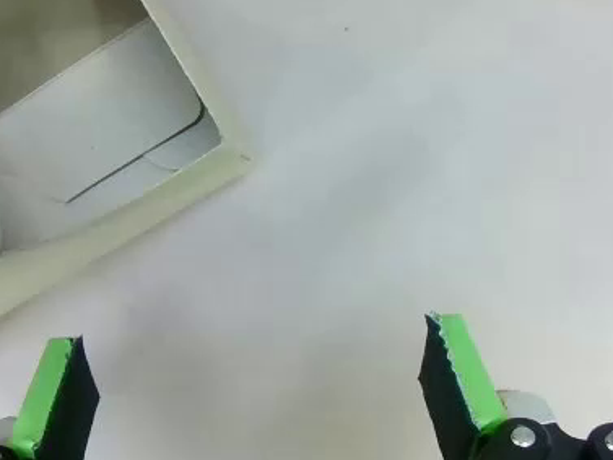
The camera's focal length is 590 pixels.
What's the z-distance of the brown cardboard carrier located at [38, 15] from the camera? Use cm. 20.7 centimetres
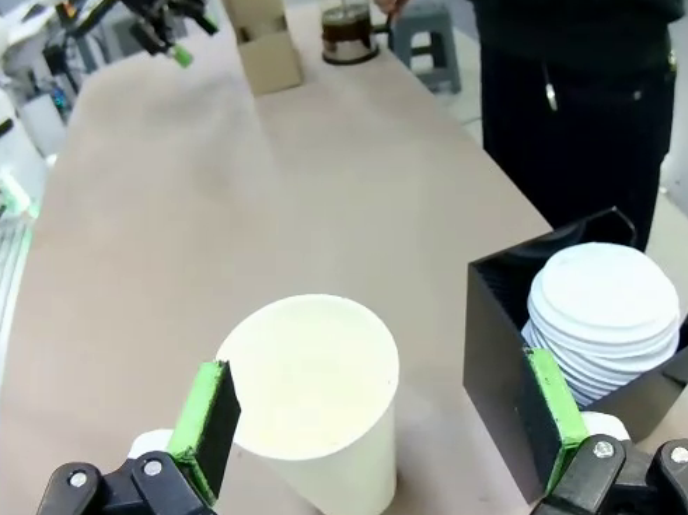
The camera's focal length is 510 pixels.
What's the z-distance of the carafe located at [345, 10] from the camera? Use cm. 74.7 centimetres
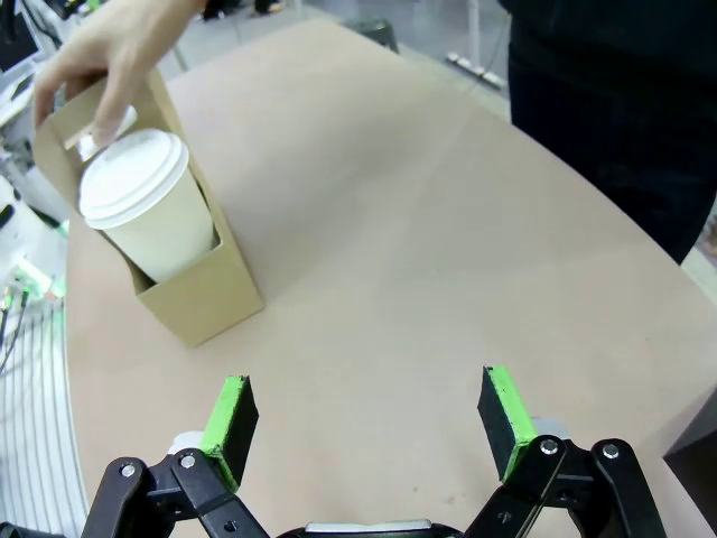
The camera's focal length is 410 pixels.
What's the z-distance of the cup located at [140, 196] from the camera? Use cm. 23.5 centimetres
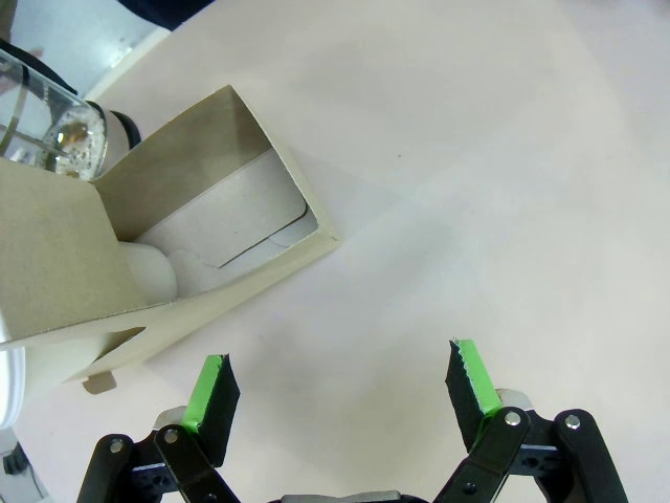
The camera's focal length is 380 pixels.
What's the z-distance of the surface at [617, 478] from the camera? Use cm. 6.2 centimetres
